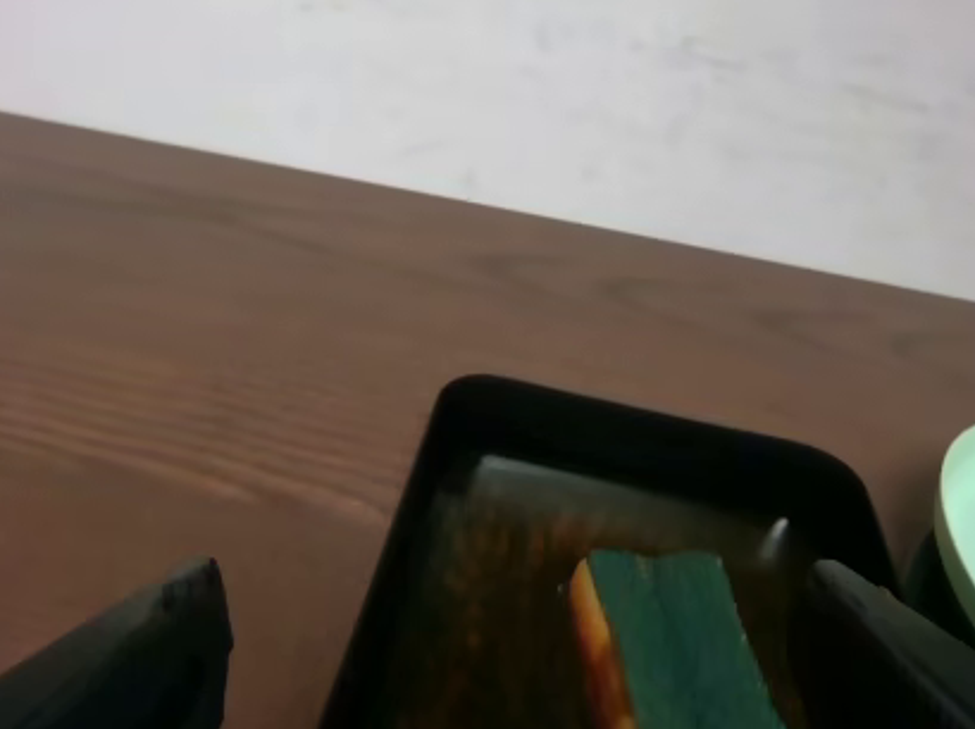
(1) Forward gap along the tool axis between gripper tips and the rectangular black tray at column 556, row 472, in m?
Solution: Around 0.219 metres
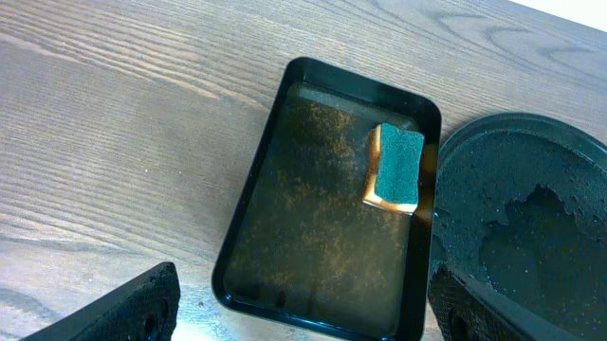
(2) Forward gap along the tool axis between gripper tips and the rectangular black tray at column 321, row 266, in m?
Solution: Around 0.158 metres
